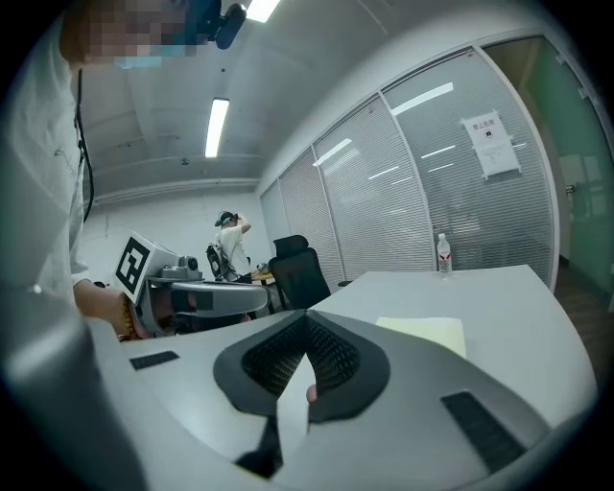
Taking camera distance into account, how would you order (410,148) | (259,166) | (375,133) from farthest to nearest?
1. (259,166)
2. (375,133)
3. (410,148)

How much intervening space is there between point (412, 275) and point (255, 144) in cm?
347.7

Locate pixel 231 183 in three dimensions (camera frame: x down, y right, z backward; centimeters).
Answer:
(-129.4, -171.0, -285.9)

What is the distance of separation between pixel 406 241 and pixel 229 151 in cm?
352.8

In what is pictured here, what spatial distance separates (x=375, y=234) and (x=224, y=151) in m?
3.277

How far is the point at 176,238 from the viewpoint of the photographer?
242.7 centimetres

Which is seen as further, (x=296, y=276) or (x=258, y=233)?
(x=258, y=233)

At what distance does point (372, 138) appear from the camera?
119.1 centimetres

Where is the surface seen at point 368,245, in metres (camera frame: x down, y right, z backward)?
(0.032, 0.648, -1.503)

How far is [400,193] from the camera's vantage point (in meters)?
1.138

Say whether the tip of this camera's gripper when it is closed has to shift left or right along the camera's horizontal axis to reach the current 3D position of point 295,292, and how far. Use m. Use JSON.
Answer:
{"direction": "left", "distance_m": 0.104}

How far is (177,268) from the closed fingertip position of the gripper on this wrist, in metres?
0.159

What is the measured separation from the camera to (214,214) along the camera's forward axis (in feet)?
9.590

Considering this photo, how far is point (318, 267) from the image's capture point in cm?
133.5

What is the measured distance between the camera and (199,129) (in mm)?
1887

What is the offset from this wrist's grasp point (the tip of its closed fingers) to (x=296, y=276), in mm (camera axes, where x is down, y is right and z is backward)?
(234, -93, -1072)

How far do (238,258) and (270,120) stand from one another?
8.085 ft

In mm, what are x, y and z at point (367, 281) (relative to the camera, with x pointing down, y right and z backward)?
(247, 368, -853)

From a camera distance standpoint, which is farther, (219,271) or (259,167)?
(259,167)

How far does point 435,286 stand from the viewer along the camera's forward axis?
538 millimetres

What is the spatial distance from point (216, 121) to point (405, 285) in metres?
2.509

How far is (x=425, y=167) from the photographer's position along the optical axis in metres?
0.919

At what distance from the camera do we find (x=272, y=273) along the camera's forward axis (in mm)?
1077

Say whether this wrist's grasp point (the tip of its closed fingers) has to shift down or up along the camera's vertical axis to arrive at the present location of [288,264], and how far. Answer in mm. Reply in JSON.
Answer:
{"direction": "down", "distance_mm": 130}

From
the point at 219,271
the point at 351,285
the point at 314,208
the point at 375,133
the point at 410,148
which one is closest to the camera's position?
the point at 351,285

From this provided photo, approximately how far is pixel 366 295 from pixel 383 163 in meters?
1.210

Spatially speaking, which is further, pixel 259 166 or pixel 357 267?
pixel 259 166
